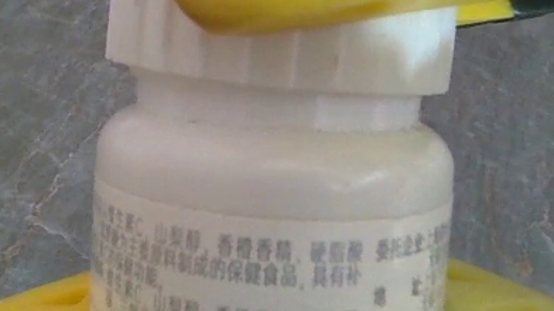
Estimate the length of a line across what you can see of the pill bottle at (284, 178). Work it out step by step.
True size ≈ 4.2 cm
Edges: (95, 171), (453, 185)
Size in the image = √((453 - 95)² + (185 - 171)²) = 358 px
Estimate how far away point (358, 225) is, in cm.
5.6
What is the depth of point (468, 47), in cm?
43.1
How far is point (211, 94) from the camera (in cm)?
6.0
